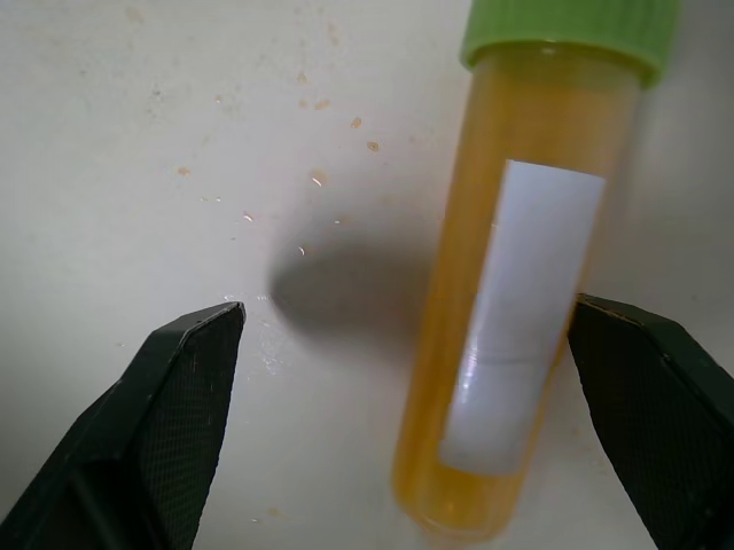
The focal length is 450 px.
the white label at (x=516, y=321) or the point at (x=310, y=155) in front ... white label at (x=516, y=321)
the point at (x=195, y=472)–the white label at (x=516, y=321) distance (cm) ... 6.0
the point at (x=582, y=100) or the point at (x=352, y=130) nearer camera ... point at (x=582, y=100)
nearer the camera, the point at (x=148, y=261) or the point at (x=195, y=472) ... point at (x=195, y=472)
